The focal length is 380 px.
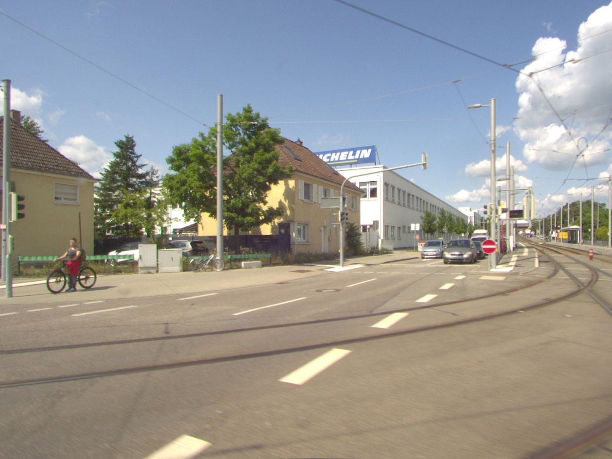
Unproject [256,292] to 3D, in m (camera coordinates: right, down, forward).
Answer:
(-1.60, 1.94, 12.01)

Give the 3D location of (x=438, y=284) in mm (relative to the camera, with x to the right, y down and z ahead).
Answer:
(4565, 1820, 12762)

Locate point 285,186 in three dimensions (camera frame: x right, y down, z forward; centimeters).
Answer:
(-141, -285, 2626)

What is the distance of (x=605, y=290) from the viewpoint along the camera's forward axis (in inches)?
427

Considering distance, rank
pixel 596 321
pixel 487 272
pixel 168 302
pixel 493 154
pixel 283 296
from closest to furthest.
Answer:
pixel 596 321 < pixel 168 302 < pixel 283 296 < pixel 487 272 < pixel 493 154

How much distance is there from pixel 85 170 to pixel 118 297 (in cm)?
2234

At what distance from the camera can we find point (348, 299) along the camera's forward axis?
9.97 metres

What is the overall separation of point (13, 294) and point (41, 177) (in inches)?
711

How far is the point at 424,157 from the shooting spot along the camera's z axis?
2053 centimetres

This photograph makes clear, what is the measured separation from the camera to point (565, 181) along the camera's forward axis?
27844 mm

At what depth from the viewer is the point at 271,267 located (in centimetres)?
2125

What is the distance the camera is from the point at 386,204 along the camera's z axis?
47.0 metres

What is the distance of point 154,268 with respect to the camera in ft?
61.2

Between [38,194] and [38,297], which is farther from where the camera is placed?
[38,194]

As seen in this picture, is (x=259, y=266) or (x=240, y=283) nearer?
(x=240, y=283)

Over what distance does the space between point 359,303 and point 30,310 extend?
7912 millimetres

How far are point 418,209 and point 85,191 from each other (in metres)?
50.5

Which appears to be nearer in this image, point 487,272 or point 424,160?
point 487,272

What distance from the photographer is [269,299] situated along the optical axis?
10310 mm

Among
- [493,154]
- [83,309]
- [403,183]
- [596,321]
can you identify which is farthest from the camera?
[403,183]

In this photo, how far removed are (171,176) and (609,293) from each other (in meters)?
21.3

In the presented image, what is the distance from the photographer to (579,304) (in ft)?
28.2

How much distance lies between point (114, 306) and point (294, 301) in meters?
4.50
